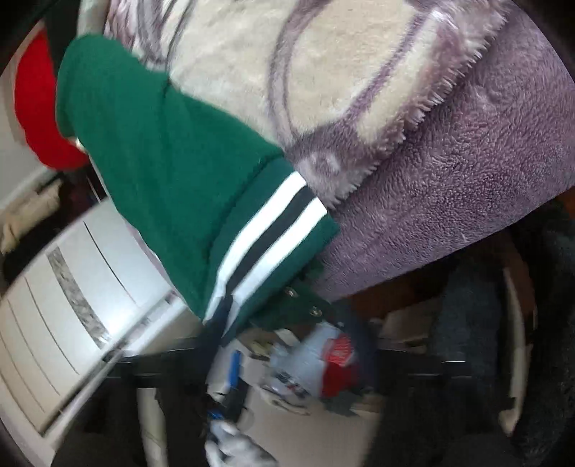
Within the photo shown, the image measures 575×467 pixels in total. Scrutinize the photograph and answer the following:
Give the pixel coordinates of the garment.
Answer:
(172, 172)

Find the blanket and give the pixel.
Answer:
(467, 172)

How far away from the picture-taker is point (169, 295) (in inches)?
59.45

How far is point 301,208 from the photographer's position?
0.094 m
